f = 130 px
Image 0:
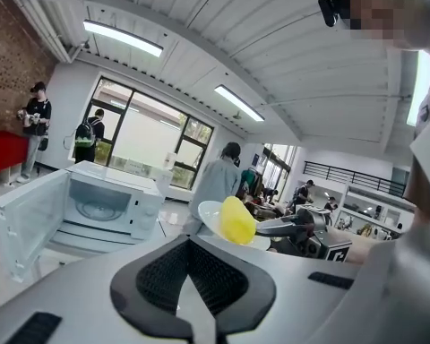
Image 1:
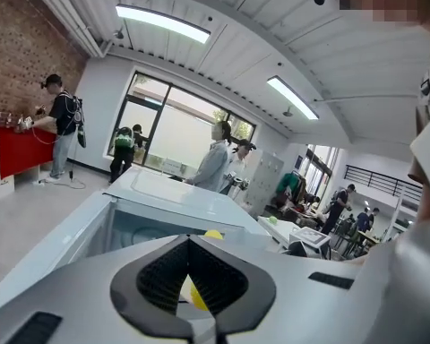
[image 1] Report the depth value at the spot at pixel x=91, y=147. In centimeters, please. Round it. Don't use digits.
two hundred twenty-one centimetres
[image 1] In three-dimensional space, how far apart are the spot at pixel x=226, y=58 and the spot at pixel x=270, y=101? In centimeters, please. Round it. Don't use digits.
one hundred forty-four centimetres
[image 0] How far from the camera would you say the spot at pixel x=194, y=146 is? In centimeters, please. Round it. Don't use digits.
four hundred one centimetres
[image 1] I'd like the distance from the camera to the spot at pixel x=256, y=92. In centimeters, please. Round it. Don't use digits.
two hundred seventy-two centimetres
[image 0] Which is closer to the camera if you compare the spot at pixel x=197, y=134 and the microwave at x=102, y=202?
the microwave at x=102, y=202
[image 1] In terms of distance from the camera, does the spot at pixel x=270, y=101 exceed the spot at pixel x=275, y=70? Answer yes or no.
yes
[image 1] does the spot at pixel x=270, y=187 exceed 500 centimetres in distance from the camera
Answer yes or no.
no
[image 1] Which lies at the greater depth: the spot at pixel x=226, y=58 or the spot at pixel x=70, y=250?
the spot at pixel x=226, y=58
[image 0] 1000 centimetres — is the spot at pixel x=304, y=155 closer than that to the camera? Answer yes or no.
yes
